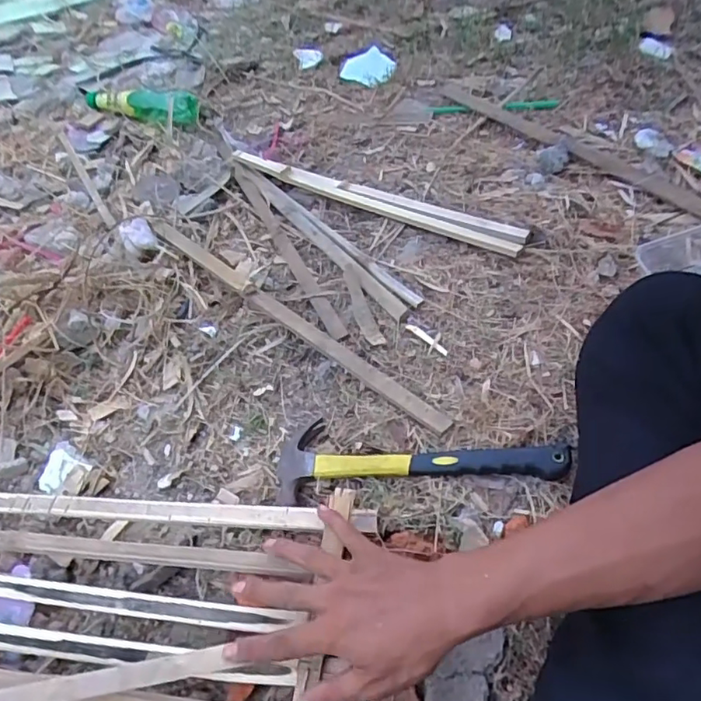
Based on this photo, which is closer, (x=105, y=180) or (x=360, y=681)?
(x=360, y=681)

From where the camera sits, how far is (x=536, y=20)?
3.413ft

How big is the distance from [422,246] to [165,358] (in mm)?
347

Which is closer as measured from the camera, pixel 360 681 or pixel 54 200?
pixel 360 681

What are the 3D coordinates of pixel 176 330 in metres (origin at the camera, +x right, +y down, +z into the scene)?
(-0.215, -0.024, 0.677)

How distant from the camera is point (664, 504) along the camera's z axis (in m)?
0.333

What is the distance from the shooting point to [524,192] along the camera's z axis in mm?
742

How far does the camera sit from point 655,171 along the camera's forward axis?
0.723 meters

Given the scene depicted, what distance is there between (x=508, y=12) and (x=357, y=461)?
3.352 ft

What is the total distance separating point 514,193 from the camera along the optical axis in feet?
2.438

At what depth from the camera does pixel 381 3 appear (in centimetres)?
124.9

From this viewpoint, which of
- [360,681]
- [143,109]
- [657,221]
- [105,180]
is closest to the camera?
[360,681]

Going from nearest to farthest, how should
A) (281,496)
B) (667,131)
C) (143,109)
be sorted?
1. (281,496)
2. (667,131)
3. (143,109)

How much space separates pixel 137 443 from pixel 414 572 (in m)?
0.354

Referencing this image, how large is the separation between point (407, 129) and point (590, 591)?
0.754 meters

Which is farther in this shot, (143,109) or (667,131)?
(143,109)

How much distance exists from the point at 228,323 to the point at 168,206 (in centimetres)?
24.7

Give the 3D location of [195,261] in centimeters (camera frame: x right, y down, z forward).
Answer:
(-20.5, -11.7, 72.7)

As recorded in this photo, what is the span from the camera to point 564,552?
34.8 centimetres

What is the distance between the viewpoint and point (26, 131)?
1.009m

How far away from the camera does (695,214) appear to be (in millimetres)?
682

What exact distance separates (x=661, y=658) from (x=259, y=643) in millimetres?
273

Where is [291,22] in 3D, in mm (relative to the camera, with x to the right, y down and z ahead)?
(-131, -724, 1217)
